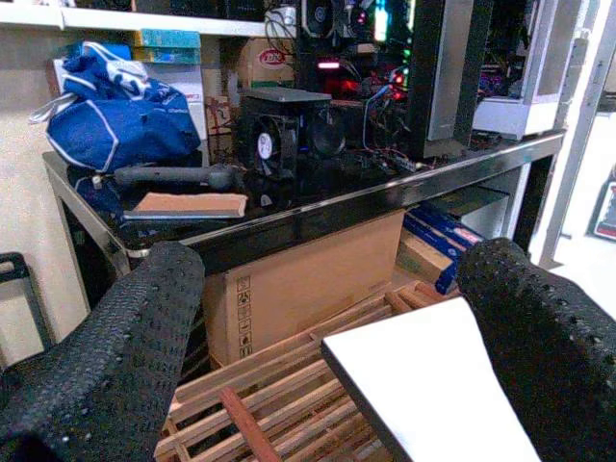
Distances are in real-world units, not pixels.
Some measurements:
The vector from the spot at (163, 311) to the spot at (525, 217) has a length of 1.437 m.
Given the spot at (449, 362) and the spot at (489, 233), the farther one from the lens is the spot at (489, 233).
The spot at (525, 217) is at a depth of 1.296 m.
